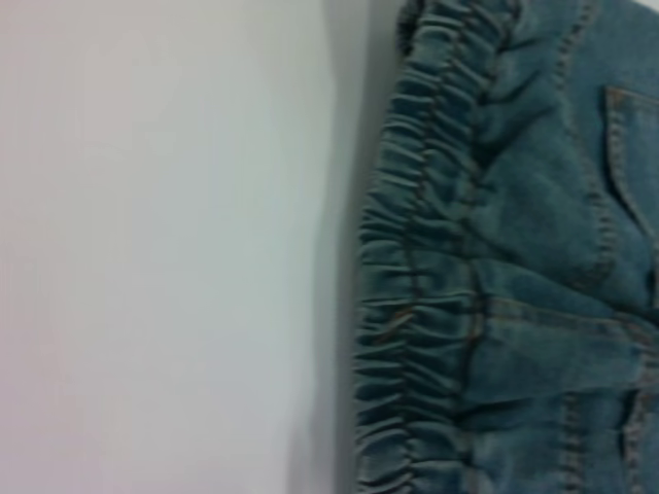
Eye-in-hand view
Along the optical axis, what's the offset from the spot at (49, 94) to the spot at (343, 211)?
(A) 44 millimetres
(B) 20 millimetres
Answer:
A
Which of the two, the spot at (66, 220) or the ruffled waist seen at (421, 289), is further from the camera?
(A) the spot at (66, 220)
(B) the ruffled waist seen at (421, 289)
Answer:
B
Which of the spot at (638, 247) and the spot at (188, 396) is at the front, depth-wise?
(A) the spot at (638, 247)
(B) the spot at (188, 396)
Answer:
B
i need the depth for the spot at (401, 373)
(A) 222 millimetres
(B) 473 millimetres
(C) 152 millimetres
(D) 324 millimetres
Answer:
A
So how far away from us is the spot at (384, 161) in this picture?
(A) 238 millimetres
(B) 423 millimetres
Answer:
A
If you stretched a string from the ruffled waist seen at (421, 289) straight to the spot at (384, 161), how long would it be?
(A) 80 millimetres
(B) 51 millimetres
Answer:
B
